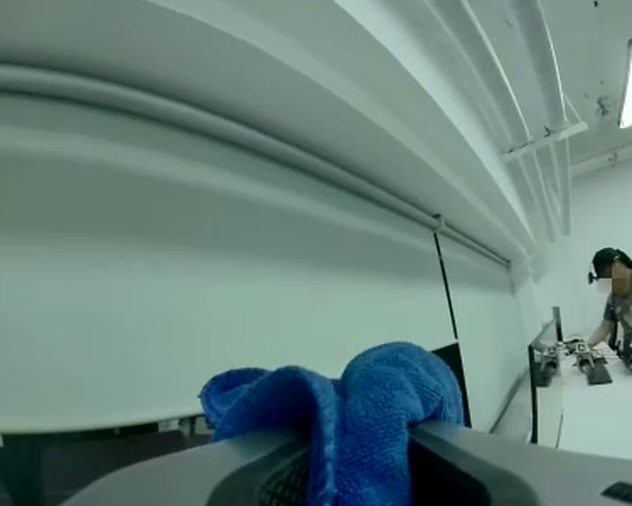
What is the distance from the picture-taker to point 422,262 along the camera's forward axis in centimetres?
101.5

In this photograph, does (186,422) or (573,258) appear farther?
(573,258)

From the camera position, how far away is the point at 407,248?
38.14 inches

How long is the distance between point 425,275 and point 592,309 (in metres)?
2.94

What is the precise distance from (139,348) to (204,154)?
41.3cm

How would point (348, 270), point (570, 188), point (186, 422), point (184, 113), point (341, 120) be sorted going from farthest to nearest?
point (570, 188) > point (348, 270) > point (341, 120) > point (184, 113) > point (186, 422)

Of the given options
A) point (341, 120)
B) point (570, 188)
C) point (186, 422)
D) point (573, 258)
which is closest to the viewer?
point (186, 422)

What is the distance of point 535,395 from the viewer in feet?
0.79

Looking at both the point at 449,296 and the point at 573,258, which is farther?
the point at 573,258

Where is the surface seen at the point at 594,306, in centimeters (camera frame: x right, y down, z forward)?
(324.1, 53.3, 188.2)

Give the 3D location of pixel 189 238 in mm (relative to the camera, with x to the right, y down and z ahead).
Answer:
(-241, -30, 479)

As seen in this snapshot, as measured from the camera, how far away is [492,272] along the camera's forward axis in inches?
69.22

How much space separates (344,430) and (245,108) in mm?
669

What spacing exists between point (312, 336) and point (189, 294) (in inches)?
11.03

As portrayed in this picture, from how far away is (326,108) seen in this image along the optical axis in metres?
0.59

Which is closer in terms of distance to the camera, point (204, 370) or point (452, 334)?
point (204, 370)

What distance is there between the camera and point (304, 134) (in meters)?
0.67

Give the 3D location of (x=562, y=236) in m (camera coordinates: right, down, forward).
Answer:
(3.046, -0.304, 2.320)

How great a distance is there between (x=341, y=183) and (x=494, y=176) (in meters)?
1.02

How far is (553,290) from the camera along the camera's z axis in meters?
2.25

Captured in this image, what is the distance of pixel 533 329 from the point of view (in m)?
1.96

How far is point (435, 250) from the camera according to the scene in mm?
1149

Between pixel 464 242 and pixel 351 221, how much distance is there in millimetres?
987
